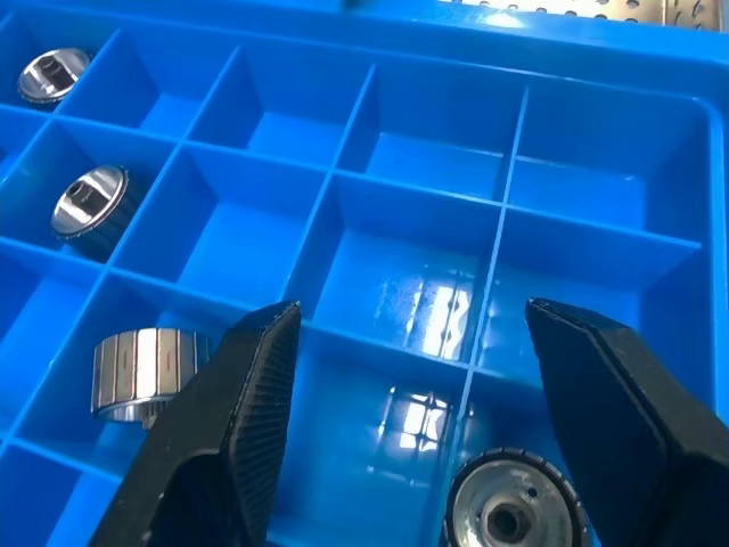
**Which is the far one, point <325, 354> or point <351, 80>?**
Point <351, 80> is deeper.

**I'd like the distance from the camera to point <160, 177>.**
The camera is 14.9 centimetres from point <160, 177>.

**Report the depth difference of point <72, 189> with respect to point <534, 55>.**
Roughly 2.1 centimetres farther from the camera.

